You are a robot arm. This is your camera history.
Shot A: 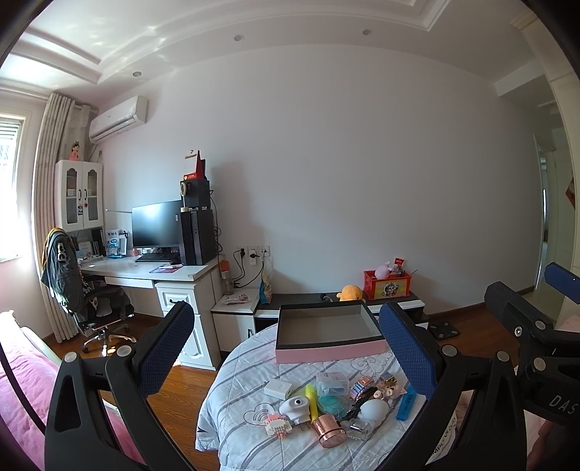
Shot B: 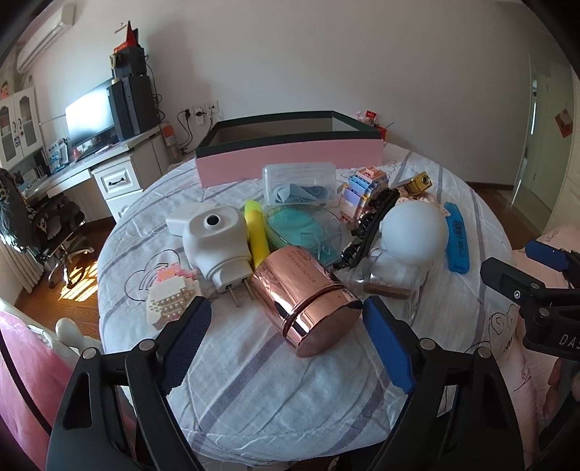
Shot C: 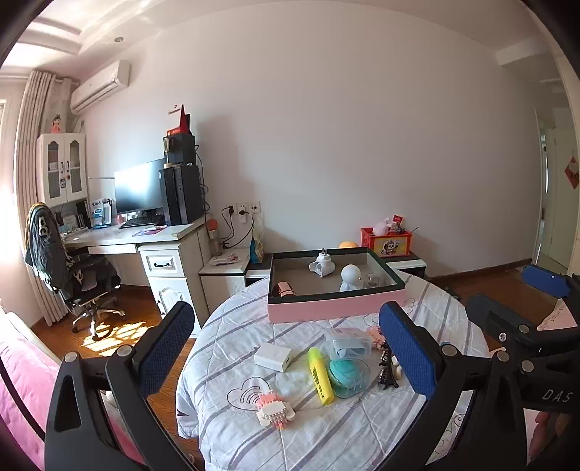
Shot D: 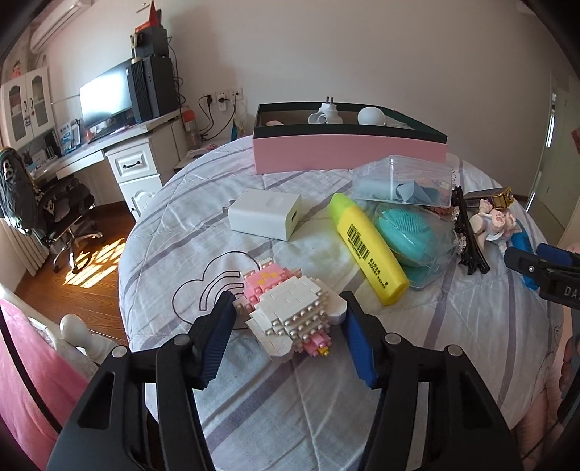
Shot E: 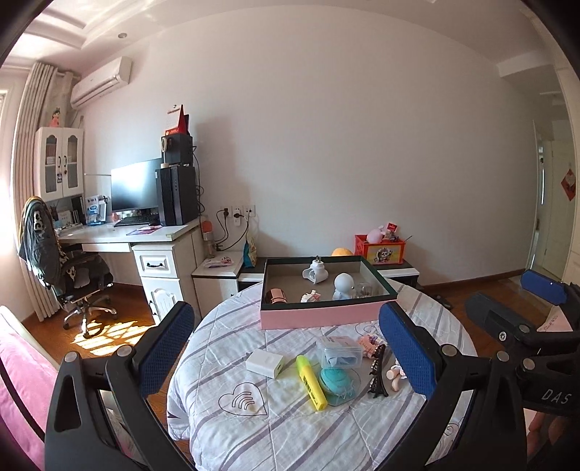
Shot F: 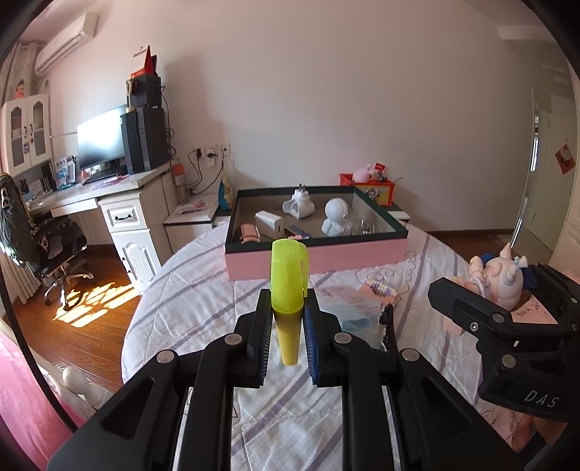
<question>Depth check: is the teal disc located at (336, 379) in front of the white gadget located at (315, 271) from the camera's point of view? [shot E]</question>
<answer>yes</answer>
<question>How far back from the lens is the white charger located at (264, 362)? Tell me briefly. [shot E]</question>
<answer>0.304 m from the camera.</answer>
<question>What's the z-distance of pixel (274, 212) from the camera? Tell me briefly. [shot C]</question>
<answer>Around 1.596 m.</answer>
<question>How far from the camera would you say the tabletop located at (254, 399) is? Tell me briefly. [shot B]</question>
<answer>0.097 m from the camera.</answer>
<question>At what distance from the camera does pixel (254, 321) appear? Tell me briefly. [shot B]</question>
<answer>Somewhere near 0.135 m.</answer>
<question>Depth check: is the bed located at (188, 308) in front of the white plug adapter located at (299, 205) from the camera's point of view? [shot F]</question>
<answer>yes</answer>
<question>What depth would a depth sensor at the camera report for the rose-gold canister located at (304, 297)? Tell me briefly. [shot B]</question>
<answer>It's 0.103 m away.</answer>
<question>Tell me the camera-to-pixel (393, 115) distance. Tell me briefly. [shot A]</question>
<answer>It's roughly 1.506 m from the lens.</answer>
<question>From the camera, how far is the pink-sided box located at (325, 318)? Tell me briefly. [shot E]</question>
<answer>It's roughly 0.415 m from the lens.</answer>
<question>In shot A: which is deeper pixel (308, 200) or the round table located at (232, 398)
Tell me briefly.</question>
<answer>Pixel (308, 200) is further.</answer>
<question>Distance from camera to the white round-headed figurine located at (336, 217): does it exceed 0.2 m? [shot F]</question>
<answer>yes</answer>
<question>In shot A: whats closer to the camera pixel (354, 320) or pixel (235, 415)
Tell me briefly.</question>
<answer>Pixel (235, 415) is nearer the lens.</answer>
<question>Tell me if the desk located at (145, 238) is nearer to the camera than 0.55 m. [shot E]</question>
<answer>no</answer>
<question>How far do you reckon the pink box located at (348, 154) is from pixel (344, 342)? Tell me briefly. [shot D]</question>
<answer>My estimate is 0.227 m.</answer>
